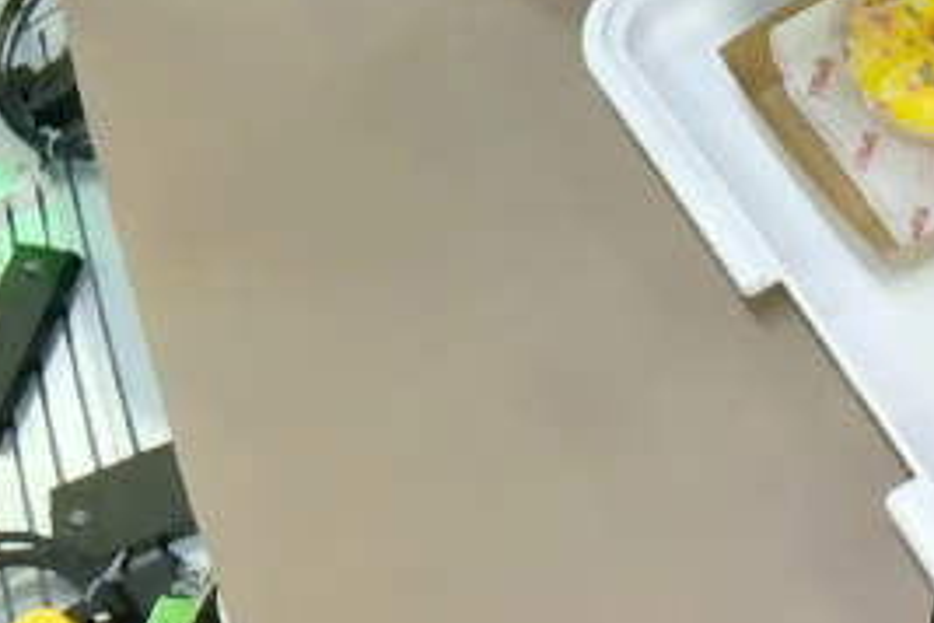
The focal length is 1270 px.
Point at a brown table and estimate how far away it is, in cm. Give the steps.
Location: (439, 267)
Edges: (190, 469), (728, 290)
Size in the image = sqrt((728 - 190)^2 + (469 - 290)^2) = 567 px
Real size ≈ 25.3 cm
Depth = focal length * real size / size in the image = 1270 * 25.3 / 567 = 56.7 cm
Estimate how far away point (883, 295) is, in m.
0.49
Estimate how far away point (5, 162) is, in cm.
92.1
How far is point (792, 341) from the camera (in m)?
0.49
